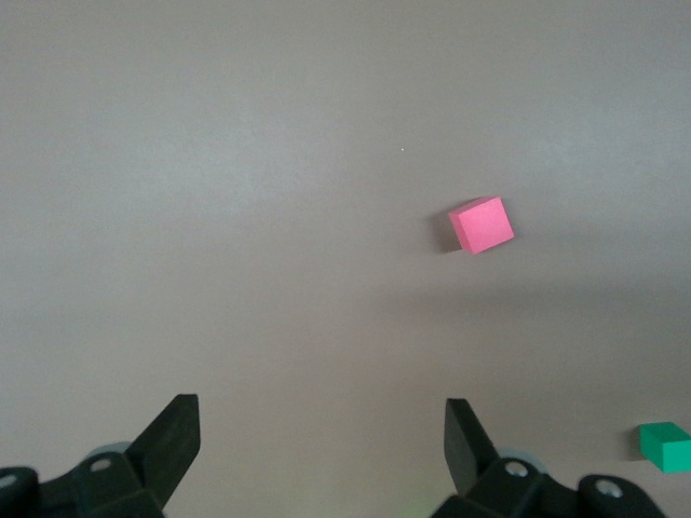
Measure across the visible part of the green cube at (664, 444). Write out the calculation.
Actual span ≈ 7.3 cm
Endpoints: (664, 422), (664, 472)
Span in the image = 472 - 422 = 50 px
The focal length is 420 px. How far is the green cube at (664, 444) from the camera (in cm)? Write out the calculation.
Distance = focal length × actual span / span in the image = 420 × 7.3 / 50 = 61.3 cm
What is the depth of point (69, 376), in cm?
67.1
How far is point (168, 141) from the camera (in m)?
0.608
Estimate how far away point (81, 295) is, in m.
0.649
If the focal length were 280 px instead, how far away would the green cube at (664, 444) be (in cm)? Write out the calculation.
Distance = focal length × actual span / span in the image = 280 × 7.3 / 50 = 40.9 cm
